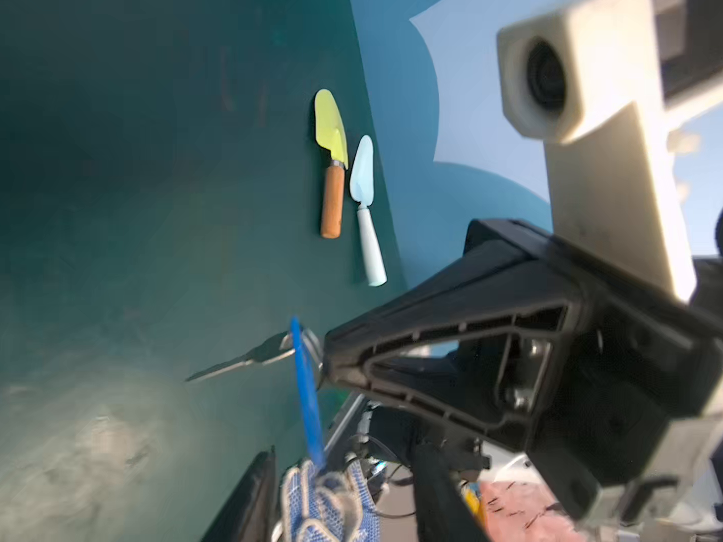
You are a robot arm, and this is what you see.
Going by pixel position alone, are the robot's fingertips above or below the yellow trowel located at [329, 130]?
In the frame, the robot's fingertips are below the yellow trowel located at [329, 130].
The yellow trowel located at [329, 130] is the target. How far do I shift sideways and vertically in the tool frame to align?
To center the yellow trowel located at [329, 130] on the tool axis, the gripper moves 1.3 cm left and 4.0 cm up.
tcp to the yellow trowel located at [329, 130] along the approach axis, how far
The yellow trowel located at [329, 130] is 38.4 cm ahead.
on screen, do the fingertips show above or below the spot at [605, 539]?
The fingertips appear above the spot at [605, 539] in the picture.
